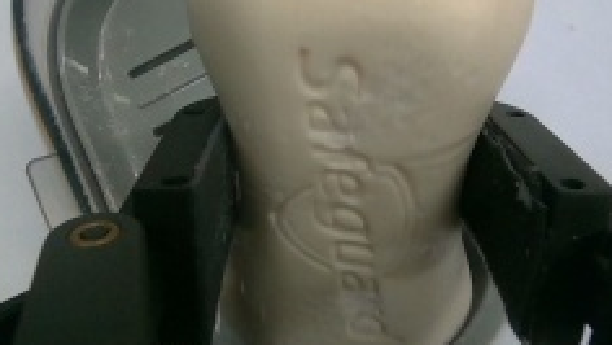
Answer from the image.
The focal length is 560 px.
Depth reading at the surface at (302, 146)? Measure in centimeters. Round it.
Estimated at 9cm.
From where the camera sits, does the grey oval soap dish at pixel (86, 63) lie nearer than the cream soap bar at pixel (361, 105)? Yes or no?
No.
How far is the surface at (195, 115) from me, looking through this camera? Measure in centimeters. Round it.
Roughly 10cm from the viewpoint.
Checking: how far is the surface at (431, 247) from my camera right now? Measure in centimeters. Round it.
Close to 10cm.
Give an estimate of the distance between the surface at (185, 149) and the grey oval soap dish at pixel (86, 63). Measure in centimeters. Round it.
My estimate is 6cm.
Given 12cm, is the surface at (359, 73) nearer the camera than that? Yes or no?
Yes.
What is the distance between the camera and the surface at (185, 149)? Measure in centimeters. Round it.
It's roughly 9cm from the lens.
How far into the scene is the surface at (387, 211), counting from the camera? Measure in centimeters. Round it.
9cm, roughly.
